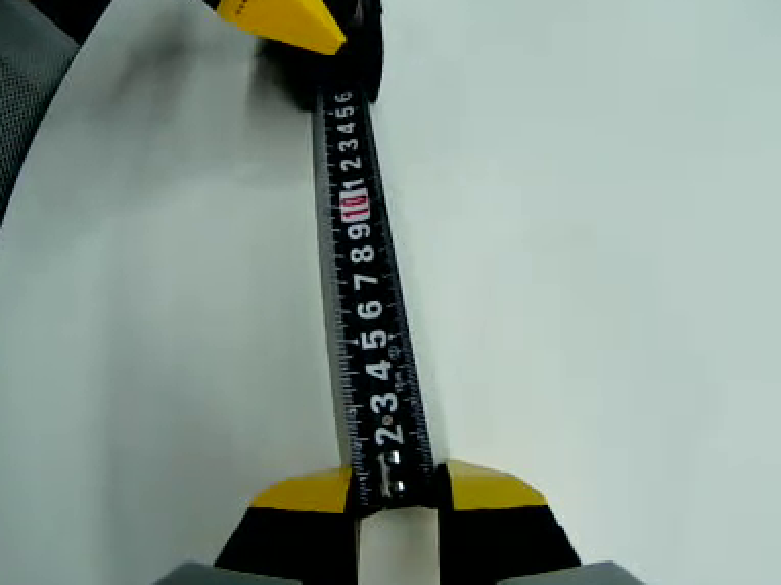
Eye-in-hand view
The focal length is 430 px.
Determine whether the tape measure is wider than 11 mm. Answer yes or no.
Yes
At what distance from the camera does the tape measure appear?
~129 mm
